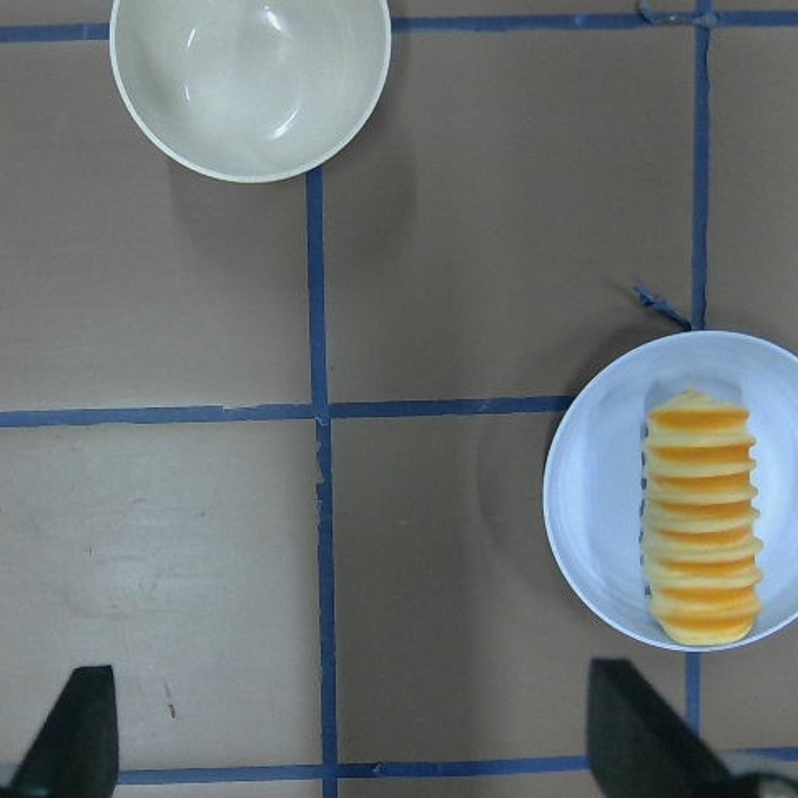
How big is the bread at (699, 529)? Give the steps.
Physical span: about 15.4 cm
Edges: (692, 389), (706, 643)
Span in the image = sqrt((706 - 692)^2 + (643 - 389)^2) = 254 px
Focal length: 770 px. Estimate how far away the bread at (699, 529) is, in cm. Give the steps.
Depth = focal length * physical span / span in the image = 770 * 15.4 / 254 = 46.7 cm
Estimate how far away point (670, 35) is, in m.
0.480
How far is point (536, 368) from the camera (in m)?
0.494
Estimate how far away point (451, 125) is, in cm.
48.3
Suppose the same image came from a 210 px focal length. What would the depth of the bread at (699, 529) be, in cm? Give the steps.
Depth = focal length * physical span / span in the image = 210 * 15.4 / 254 = 12.7 cm
